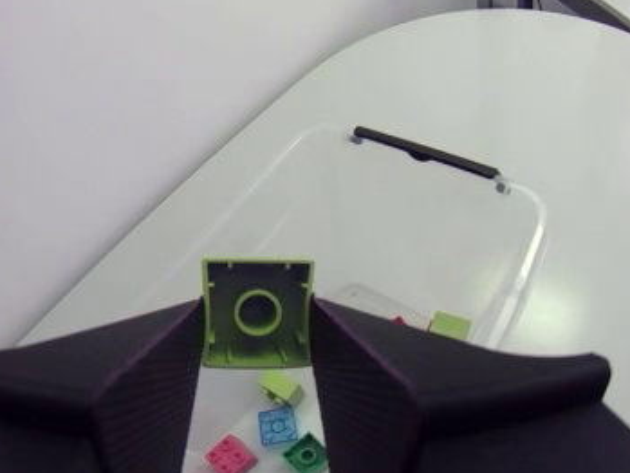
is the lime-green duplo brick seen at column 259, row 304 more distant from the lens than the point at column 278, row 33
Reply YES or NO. NO
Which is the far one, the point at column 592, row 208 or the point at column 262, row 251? the point at column 592, row 208
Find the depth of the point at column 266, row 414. 32.9 centimetres
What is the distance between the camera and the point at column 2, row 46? 29.5 centimetres
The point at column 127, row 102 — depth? 45.5 centimetres
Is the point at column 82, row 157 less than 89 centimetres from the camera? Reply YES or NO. YES
